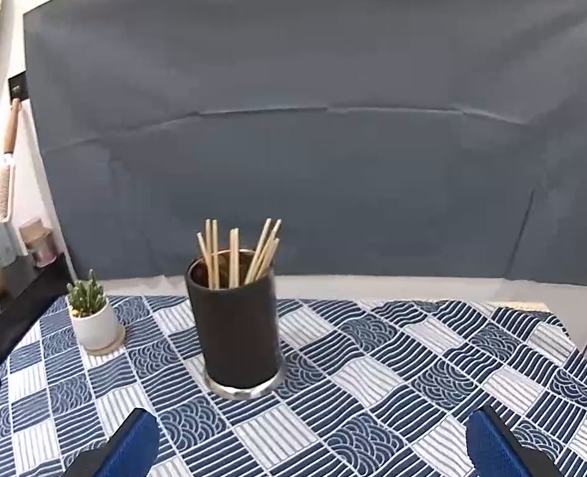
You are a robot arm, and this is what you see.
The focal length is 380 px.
- the spot at (247, 123) range from camera: 611 millimeters
- range to the spot at (198, 359): 535 millimeters
- distance camera to the spot at (0, 289): 610 millimeters
- the spot at (301, 287) range from camera: 722 millimeters
- depth at the spot at (323, 341): 558 millimeters
- distance between the spot at (198, 359) and the spot at (247, 123): 380 millimeters
